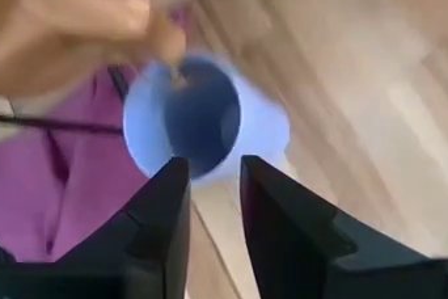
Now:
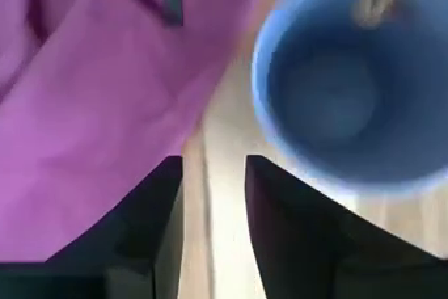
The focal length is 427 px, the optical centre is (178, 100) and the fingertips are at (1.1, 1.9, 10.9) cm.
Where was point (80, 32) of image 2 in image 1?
[85, 167]
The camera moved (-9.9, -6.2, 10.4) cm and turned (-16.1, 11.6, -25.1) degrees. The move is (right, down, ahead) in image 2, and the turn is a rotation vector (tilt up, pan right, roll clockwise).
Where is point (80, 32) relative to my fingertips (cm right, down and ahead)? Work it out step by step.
Same point in image 1: (85, 167)
Lens distortion: small
With the camera's turn undone = (85, 167) rotated by (16.1, -11.6, 25.1) degrees = (-5, -20)
Disparity in x = -5 - 80 = -85 px
Pixels from centre = -5 - 178 = -183 px
Depth = (focal length · move right - pixels from centre · move ahead) / disparity = (427 · (-9.9) - (-183) · 10.4) / (-85) = (-4227.3 - (-1903.2)) / (-85) = -2324.1 / (-85) = 27.3 cm
Right of the camera = (x - centre x) · depth / focal length = (80 - 178) · 27.3 / 427 = -6.3 cm
Down from the camera = (y - centre y) · depth / focal length = (32 - 100) · 27.3 / 427 = -4.3 cm
From the fingertips = (right, down, depth) - fingertips = (-6.3, -4.3, 27.3) - (1.1, 1.9, 10.9) = (-7.4, -6.2, 16.4) cm
Between the fingers? no
